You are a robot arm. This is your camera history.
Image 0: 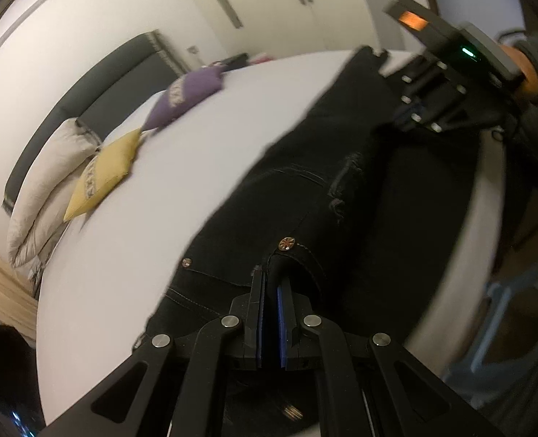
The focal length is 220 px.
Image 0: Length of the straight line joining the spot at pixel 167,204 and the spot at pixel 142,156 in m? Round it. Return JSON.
{"answer_m": 0.50}

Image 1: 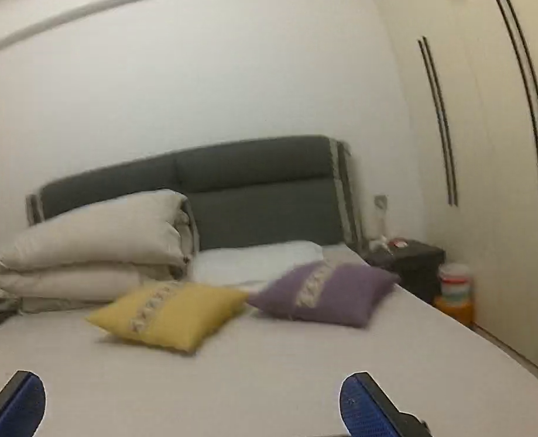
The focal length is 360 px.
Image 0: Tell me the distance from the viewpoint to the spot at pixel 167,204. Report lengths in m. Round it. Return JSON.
{"answer_m": 0.49}

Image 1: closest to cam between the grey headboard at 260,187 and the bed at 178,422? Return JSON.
{"answer": "bed"}

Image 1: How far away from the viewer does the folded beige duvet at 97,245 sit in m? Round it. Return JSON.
{"answer_m": 1.33}

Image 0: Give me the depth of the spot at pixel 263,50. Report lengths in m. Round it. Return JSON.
{"answer_m": 1.57}

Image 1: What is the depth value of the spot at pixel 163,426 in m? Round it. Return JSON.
{"answer_m": 0.56}

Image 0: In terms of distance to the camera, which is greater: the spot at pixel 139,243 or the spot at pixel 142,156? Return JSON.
{"answer": "spot at pixel 142,156"}

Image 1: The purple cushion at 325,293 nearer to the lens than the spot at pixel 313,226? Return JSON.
{"answer": true}

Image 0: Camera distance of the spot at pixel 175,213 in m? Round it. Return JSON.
{"answer_m": 0.45}

